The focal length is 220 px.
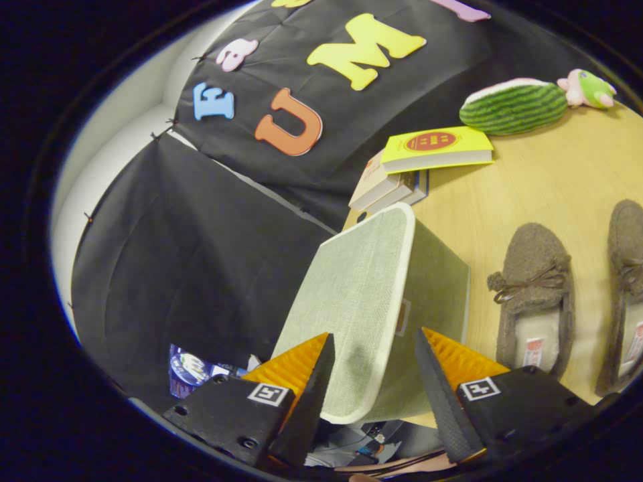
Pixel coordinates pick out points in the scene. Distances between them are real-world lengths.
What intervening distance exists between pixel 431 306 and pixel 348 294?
85 millimetres

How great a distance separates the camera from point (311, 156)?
3.098 feet

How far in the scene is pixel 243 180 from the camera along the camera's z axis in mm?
1209

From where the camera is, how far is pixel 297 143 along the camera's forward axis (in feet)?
3.023

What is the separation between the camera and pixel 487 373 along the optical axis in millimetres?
58

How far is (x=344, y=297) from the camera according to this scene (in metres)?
0.210

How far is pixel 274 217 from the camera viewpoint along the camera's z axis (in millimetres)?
1150

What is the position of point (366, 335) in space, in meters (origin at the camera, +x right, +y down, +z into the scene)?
(0.031, 0.082, 0.148)

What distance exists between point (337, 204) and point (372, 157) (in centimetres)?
35.8

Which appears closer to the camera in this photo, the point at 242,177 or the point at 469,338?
the point at 469,338

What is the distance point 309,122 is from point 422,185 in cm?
59.5

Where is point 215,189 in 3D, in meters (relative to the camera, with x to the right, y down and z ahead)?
(-0.611, -0.329, 1.107)

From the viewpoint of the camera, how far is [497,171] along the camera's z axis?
333mm

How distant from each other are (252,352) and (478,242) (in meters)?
1.121

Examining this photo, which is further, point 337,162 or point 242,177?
point 242,177

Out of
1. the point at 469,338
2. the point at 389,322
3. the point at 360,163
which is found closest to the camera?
the point at 389,322

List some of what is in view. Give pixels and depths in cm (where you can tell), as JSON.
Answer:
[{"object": "storage box", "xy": [370, 294], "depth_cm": 17.7}, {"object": "small pink-and-green plush toy", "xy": [588, 88]}, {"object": "watermelon plush", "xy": [514, 106]}, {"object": "wooden table", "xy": [558, 181]}]

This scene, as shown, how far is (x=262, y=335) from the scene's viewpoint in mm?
996
